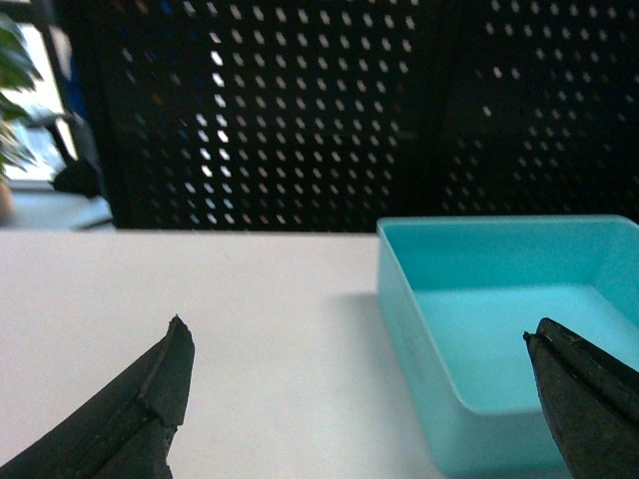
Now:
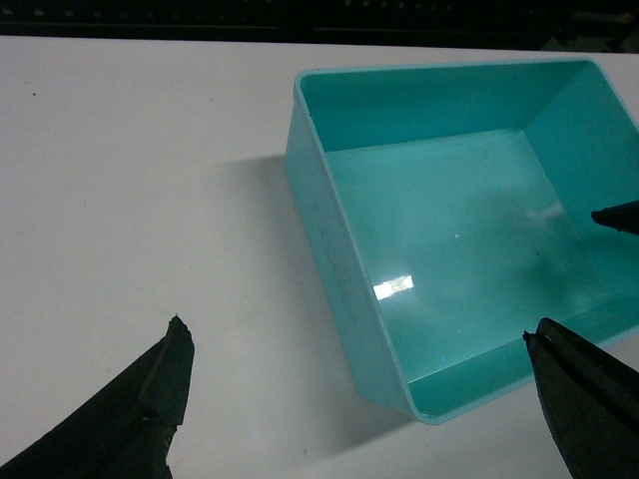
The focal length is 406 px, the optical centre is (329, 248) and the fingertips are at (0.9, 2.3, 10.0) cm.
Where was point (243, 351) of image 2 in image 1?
[331, 414]
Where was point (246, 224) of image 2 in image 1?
[344, 327]
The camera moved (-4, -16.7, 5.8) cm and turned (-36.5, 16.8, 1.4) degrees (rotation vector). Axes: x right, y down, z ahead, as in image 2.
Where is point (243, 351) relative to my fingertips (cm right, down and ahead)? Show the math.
Match in image 1: (331, 414)
Lens distortion: small
With the camera's turn undone = (331, 414) rotated by (36.5, -16.8, -1.4) degrees = (208, 146)
Disparity in y = 146 - 351 = -205 px
Pixels from centre = 146 - 248 = -102 px
Depth = (focal length * move down - pixels from centre * move ahead) / disparity = (406 * (-16.7) - (-102) * 5.8) / (-205) = (-6780.2 - (-591.6)) / (-205) = -6188.6 / (-205) = 30.2 cm
Right of the camera = (x - centre x) * depth / focal length = (243 - 329) * 30.2 / 406 = -6.4 cm
Down from the camera = (y - centre y) * depth / focal length = (351 - 248) * 30.2 / 406 = 7.7 cm
Offset = (right, down, depth) - fingertips = (-6.4, 7.7, 30.2) - (0.9, 2.3, 10.0) = (-7.3, 5.4, 20.2) cm
Between the fingers? no
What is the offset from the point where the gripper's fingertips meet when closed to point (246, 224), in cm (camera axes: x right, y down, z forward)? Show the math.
Match in image 1: (344, 327)
Lens distortion: small
With the camera's turn undone = (344, 327) rotated by (36.5, -16.8, -1.4) degrees = (213, 51)
Disparity in y = 51 - 224 = -173 px
Pixels from centre = 51 - 248 = -197 px
Depth = (focal length * move down - pixels from centre * move ahead) / disparity = (406 * (-16.7) - (-197) * 5.8) / (-173) = (-6780.2 - (-1142.6)) / (-173) = -5637.6 / (-173) = 32.6 cm
Right of the camera = (x - centre x) * depth / focal length = (246 - 329) * 32.6 / 406 = -6.7 cm
Down from the camera = (y - centre y) * depth / focal length = (224 - 248) * 32.6 / 406 = -1.9 cm
Offset = (right, down, depth) - fingertips = (-6.7, -1.9, 32.6) - (0.9, 2.3, 10.0) = (-7.6, -4.2, 22.6) cm
Between the fingers? no
